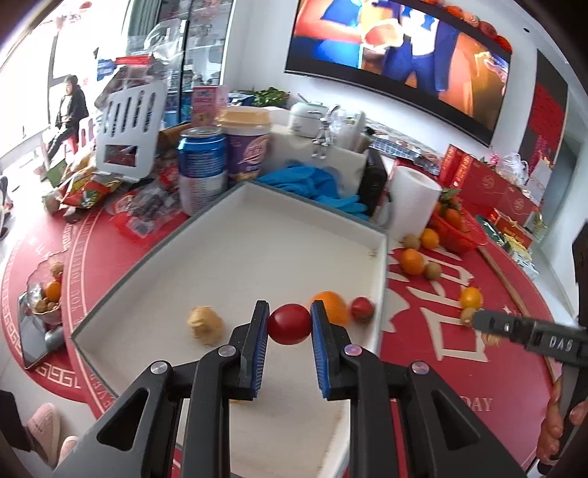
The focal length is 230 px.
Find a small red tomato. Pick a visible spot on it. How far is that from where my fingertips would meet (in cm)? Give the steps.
Where the fingertips would meet: at (287, 309), depth ≈ 13.1 cm
Small red tomato: at (362, 310), depth ≈ 18.8 cm
Ahead = object depth − fingertip depth = 18.8 − 13.1 = 5.7 cm
Right of the fingertips ≈ 6.6 cm
Down from the fingertips ≈ 1.8 cm
Total distance = √(ahead² + right² + down²) = √(5.7² + 6.6² + 1.8²) = 8.9 cm
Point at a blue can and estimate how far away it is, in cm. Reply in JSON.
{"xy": [201, 166], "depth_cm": 22.7}
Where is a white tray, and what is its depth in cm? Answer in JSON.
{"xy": [272, 235], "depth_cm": 26.9}
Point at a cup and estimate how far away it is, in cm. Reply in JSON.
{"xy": [247, 145], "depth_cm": 26.1}
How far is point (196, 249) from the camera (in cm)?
23.1
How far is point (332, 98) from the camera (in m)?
1.531
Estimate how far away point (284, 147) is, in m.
0.307
